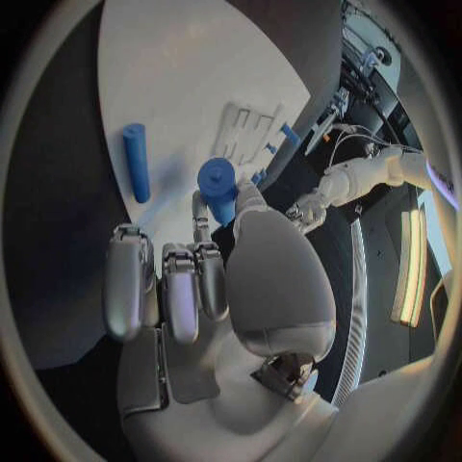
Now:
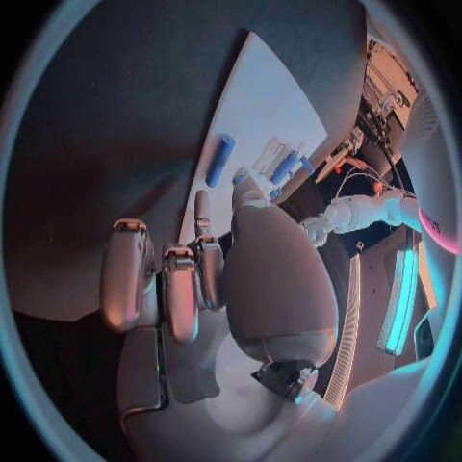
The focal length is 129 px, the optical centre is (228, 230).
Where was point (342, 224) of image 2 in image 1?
[340, 195]
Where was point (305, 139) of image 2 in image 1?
[282, 101]
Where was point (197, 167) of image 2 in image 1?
[118, 184]
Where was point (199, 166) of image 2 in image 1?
[120, 182]
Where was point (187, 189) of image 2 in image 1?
[122, 212]
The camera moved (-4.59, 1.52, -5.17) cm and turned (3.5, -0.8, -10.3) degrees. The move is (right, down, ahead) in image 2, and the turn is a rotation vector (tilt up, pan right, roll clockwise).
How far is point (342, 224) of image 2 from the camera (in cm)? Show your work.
In image 1: (340, 195)
Lens distortion: too large to triangulate
Depth by eye ≈ 38.3 cm
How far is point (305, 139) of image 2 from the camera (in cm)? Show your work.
In image 1: (282, 101)
Lens distortion: too large to triangulate
Depth by eye ≈ 22.0 cm
